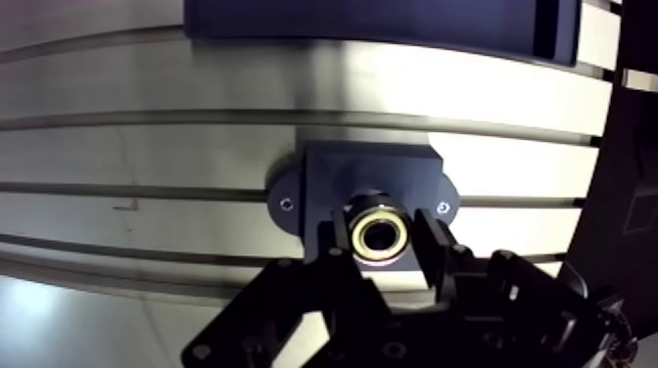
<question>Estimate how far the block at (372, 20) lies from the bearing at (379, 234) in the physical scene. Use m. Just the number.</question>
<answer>0.111</answer>
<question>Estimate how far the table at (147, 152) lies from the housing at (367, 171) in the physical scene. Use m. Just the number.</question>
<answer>0.133</answer>
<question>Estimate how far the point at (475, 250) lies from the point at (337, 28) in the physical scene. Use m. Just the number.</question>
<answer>0.177</answer>
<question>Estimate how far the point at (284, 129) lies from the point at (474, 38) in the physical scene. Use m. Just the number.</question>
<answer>0.121</answer>
